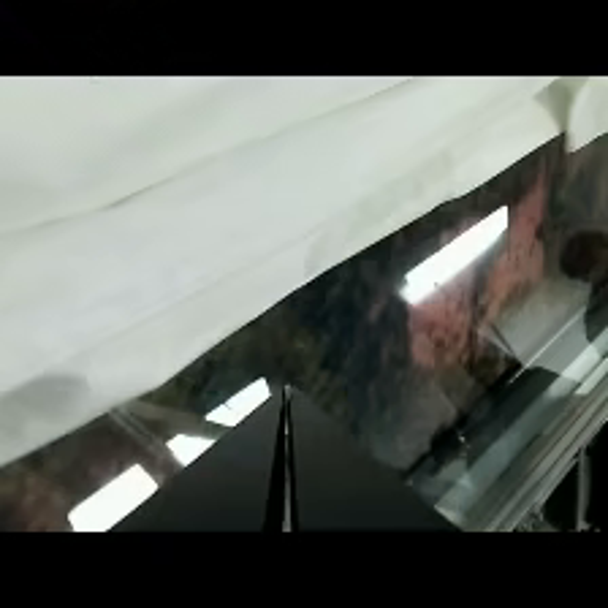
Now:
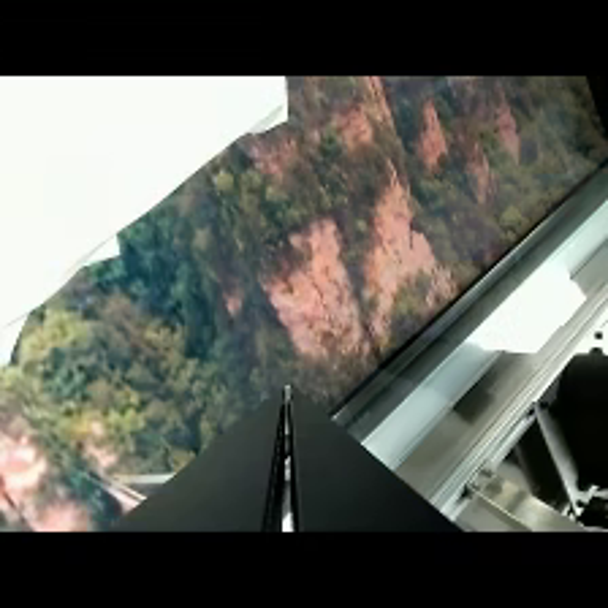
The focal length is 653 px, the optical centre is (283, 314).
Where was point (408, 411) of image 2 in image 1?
[490, 452]
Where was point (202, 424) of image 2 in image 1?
hidden
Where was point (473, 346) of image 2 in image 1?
[553, 390]
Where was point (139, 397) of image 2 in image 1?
hidden
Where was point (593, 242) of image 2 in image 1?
out of view
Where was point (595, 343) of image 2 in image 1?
out of view
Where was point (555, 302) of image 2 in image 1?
out of view
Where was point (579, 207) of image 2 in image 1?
out of view
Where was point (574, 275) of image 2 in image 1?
out of view
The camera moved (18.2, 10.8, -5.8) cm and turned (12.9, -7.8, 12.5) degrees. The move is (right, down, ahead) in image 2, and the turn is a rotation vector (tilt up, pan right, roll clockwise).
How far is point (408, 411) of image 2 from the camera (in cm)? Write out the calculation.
Same point in image 1: (490, 452)
Lens distortion: small
Corrected for the turn = (490, 452) rotated by (-12.9, 7.8, -12.5) degrees = (658, 562)
Shift in x = 658 - 408 = 250 px
Pixels from centre = 658 - 283 = 375 px
Depth = (focal length * move right - pixels from centre * move ahead) / shift = (653 * 18.2 - 375 * (-5.8)) / 250 = (11884.6 - (-2175)) / 250 = 14059.6 / 250 = 56.2 cm
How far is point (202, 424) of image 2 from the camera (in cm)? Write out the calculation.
Same point in image 1: hidden, so can't triangulate
Depth by eye ≈ 45.3 cm
